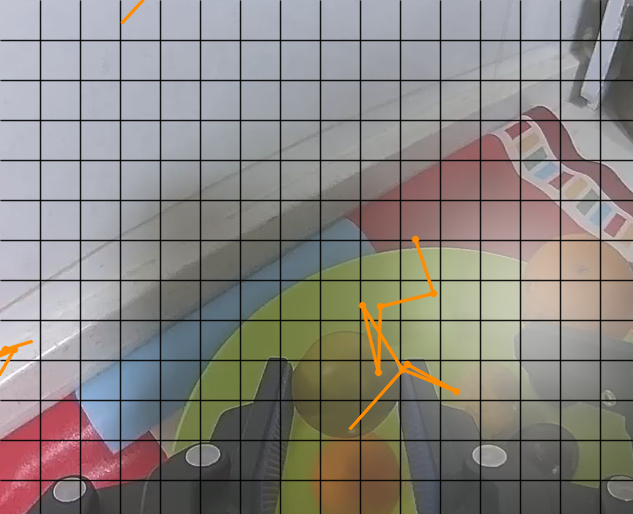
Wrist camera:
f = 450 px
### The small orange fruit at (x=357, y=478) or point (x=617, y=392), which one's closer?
Point (x=617, y=392).

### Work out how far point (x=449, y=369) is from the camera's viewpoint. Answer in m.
Approximately 0.186 m.

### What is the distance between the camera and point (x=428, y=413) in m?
Approximately 0.090 m.

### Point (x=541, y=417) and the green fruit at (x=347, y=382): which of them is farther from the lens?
Point (x=541, y=417).

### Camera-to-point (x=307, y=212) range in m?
Approximately 0.213 m.

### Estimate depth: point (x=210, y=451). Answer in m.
Approximately 0.076 m.

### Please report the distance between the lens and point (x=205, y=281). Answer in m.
Approximately 0.194 m.

